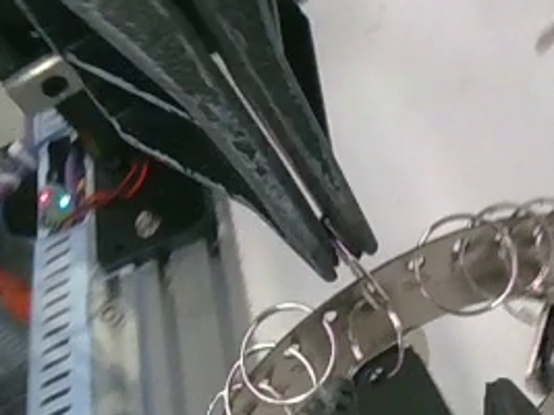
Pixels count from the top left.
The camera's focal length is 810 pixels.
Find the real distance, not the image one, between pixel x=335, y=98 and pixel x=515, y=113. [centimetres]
About 11.4 cm apart.
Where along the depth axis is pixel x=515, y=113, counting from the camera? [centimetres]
Looks like 41.8 cm.
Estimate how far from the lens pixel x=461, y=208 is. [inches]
Roughly 15.5 in from the viewpoint.
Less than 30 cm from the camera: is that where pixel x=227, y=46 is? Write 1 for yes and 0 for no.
1
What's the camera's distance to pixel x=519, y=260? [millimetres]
Pixel x=519, y=260 sits about 176 mm away.
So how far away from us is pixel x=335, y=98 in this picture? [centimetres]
Maybe 48.7 cm.
